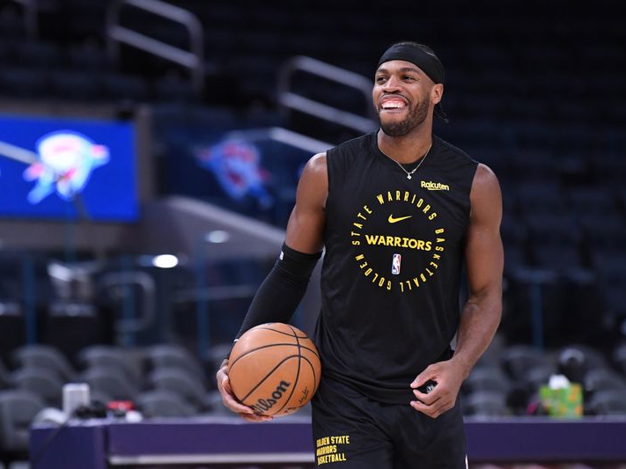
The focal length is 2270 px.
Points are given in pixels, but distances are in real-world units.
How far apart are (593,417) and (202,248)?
762cm

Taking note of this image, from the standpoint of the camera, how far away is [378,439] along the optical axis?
6.17m

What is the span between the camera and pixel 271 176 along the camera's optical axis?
64.2 feet

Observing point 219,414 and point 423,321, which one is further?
point 219,414

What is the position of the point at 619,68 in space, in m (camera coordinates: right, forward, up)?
(4.27, 31.60, 2.32)

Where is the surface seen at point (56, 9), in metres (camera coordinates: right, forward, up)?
(-2.93, 25.99, 2.58)

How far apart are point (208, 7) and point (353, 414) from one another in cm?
2362

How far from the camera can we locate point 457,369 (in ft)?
20.1

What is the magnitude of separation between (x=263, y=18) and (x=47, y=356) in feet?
49.8

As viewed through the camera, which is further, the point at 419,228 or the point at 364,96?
the point at 364,96

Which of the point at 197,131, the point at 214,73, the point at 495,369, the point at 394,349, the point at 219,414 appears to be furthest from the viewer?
the point at 214,73

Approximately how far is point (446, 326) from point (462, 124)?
20.0 metres

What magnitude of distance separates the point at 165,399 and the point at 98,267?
5.13m

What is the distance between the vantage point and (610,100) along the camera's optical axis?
30274 millimetres

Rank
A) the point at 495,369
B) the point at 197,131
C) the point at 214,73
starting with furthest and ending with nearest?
the point at 214,73, the point at 197,131, the point at 495,369

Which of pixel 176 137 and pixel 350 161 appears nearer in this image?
pixel 350 161

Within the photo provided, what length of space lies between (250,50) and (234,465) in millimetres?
19750

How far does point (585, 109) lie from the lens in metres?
29.3

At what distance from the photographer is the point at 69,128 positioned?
68.7 feet

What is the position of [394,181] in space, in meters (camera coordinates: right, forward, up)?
(0.23, 6.35, 0.15)

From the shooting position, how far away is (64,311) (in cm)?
1692

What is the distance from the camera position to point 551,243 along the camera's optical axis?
2192 cm

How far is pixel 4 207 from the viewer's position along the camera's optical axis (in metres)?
20.4
